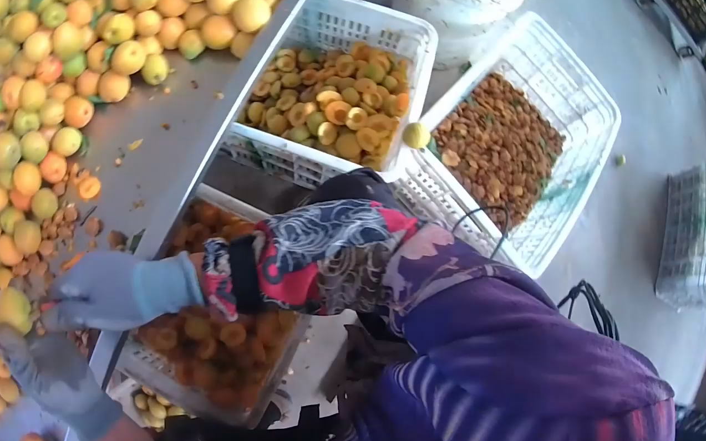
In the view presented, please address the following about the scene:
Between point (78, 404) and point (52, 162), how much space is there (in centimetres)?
31.8

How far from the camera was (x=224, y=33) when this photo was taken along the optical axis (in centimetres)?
35.9

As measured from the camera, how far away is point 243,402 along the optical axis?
19.72 inches

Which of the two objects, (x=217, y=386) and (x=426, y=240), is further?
(x=217, y=386)

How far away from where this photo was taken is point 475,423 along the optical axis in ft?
0.435

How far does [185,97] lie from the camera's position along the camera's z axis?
38.3 cm

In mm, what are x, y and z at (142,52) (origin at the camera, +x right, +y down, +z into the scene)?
(-270, -213, 339)

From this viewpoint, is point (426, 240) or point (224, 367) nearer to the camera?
point (426, 240)

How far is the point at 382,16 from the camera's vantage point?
0.602 metres

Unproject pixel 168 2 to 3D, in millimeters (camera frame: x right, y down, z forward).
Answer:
(-236, -282, 329)

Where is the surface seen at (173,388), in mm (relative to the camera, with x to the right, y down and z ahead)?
(-285, 301, 471)

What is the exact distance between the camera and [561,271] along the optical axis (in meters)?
0.872

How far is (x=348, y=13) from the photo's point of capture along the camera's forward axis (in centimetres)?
61.0

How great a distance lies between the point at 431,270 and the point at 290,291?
4.26 inches

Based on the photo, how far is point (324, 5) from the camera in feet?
1.972

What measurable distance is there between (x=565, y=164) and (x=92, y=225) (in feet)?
3.360

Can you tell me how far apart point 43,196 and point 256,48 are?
13.53 inches

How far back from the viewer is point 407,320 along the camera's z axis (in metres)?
0.236

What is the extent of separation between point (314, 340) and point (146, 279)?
0.602 metres

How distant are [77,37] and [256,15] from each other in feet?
0.818
